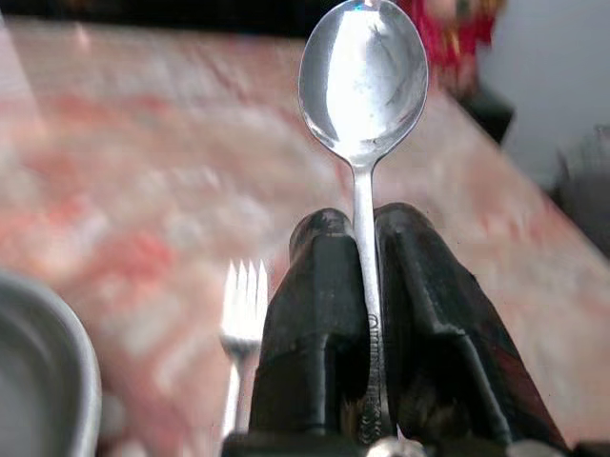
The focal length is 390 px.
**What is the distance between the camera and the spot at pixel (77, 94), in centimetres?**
47.9

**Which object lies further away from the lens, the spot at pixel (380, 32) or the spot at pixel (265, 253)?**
spot at pixel (265, 253)

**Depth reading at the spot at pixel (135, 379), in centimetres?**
19.0

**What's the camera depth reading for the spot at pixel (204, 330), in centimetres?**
21.9

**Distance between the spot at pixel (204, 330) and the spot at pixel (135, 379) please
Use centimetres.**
4.3

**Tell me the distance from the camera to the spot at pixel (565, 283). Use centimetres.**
28.3

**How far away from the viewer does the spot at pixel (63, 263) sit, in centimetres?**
25.0

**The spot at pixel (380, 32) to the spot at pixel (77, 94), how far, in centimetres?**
48.8

